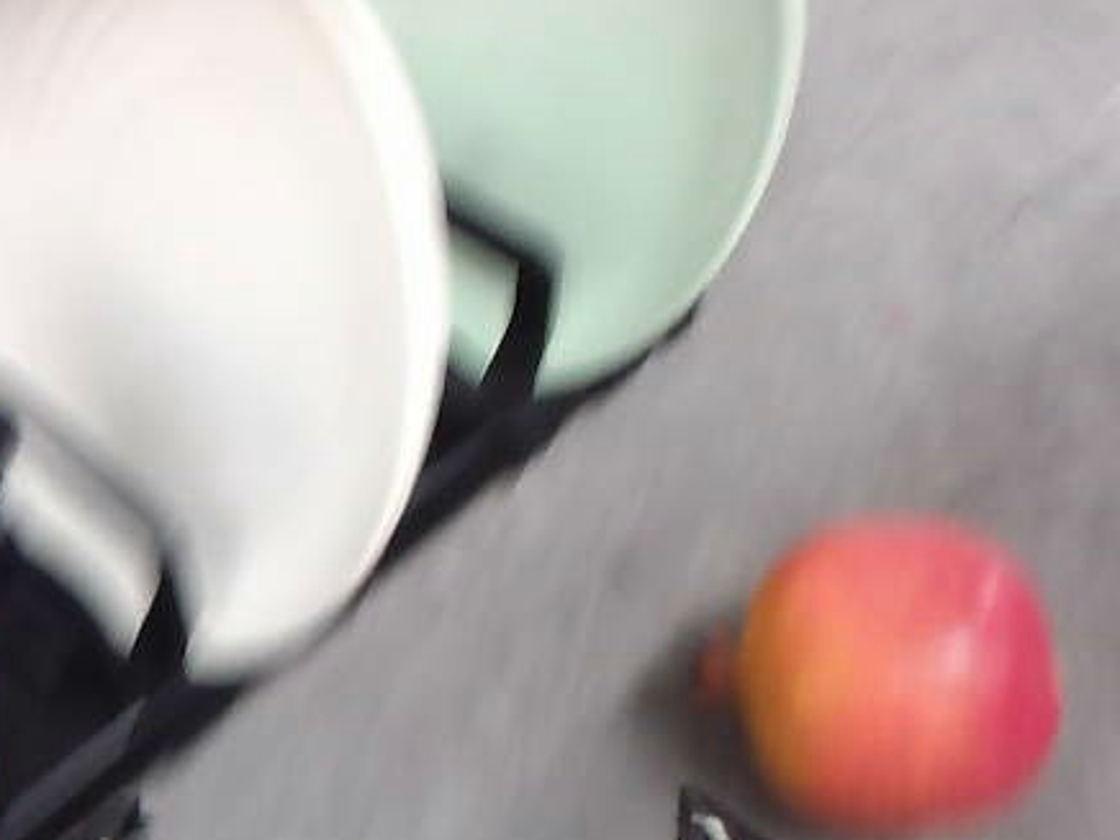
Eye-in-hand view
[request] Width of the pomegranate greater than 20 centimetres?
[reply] No
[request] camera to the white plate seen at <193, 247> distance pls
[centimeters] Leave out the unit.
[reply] 34.0
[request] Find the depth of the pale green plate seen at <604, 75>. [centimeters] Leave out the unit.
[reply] 39.1
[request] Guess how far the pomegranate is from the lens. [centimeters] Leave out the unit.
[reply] 28.7
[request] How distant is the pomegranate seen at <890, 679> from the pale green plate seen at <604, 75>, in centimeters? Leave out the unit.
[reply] 22.3
